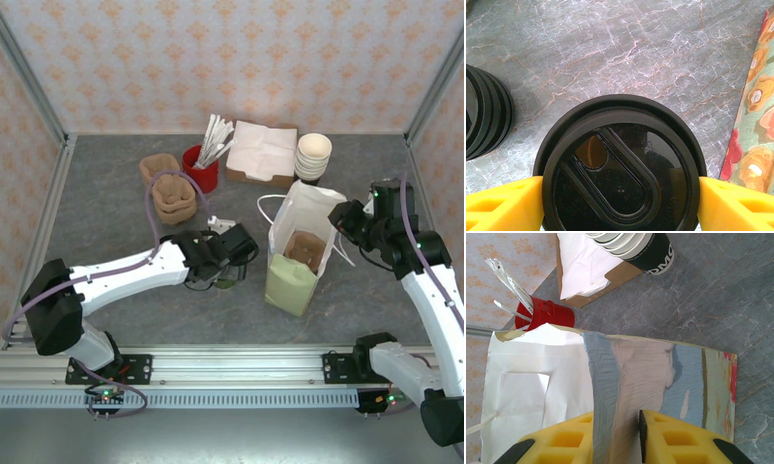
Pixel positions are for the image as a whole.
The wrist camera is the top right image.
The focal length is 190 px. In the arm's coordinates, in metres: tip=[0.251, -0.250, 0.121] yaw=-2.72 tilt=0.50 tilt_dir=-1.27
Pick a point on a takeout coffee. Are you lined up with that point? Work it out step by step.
Takeout coffee: pixel (620, 173)
Where the gripper would land: (619, 185)
Error right in the image ≈ 0.000 m
Error up in the image ≈ 0.005 m
Image right, in the arm's axes = (cos(yaw), sin(yaw)) = (cos(-2.72), sin(-2.72)) = (-0.912, -0.409)
Image up, in the arm's axes = (-sin(yaw), cos(yaw)) = (0.409, -0.912)
Move = error right * image right + error up * image up = 0.000 * (-0.912, -0.409) + 0.005 * (0.409, -0.912) = (0.002, -0.005) m
Goal = tip + move = (0.251, -0.250) + (0.002, -0.005) = (0.253, -0.255) m
Distance to move = sqrt(0.002^2 + (-0.005)^2) = 0.005 m
Lined up (within 0.02 m)? 0.005 < 0.02, so yes
